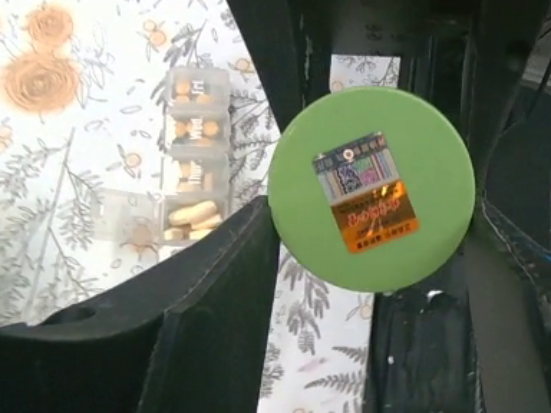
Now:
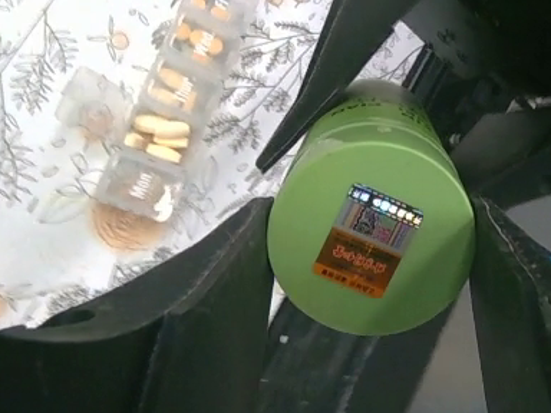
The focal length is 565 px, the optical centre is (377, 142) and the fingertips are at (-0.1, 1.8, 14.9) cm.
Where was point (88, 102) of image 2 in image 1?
[127, 220]
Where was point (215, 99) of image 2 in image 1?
[229, 171]
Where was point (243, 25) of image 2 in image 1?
[226, 100]
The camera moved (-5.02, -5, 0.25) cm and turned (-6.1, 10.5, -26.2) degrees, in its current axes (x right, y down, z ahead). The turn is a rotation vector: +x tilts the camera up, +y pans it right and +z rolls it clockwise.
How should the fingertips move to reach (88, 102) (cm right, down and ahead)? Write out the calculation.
Match in image 1: (127, 220)
Lens distortion: small
With the camera's turn undone = (127, 220) rotated by (6.1, -10.5, 26.2) degrees = (-3, 10)
Shift in y = 10 - 102 = -92 px
Pixels from centre = 10 - 142 = -132 px
Depth = (focal length * move down - pixels from centre * move ahead) / shift = (565 * (-5) - (-132) * 0.25) / (-92) = (-2825 - (-33)) / (-92) = -2792 / (-92) = 30.3 cm
Right of the camera: about -15.7 cm
Down from the camera: about -2.2 cm
Offset = (right, down, depth) - fingertips = (-15.7, -2.2, 30.3) - (-0.1, 1.8, 14.9) = (-15.6, -4.0, 15.4) cm
Is that point where the fingertips would close? no
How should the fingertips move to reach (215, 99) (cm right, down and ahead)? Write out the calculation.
Match in image 1: (229, 171)
Lens distortion: small
With the camera's turn undone = (229, 171) rotated by (6.1, -10.5, 26.2) degrees = (130, 15)
Shift in x = 130 - 215 = -85 px
Pixels from centre = 130 - 377 = -247 px
Depth = (focal length * move right - pixels from centre * move ahead) / shift = (565 * (-5.02) - (-247) * 0.25) / (-85) = (-2836.3 - (-61.75)) / (-85) = -2774.55 / (-85) = 32.6 cm
Right of the camera = (x - centre x) * depth / focal length = (215 - 377) * 32.6 / 565 = -9.3 cm
Down from the camera = (y - centre y) * depth / focal length = (99 - 142) * 32.6 / 565 = -2.5 cm
Offset = (right, down, depth) - fingertips = (-9.3, -2.5, 32.6) - (-0.1, 1.8, 14.9) = (-9.2, -4.3, 17.7) cm
Is that point where the fingertips would close? no
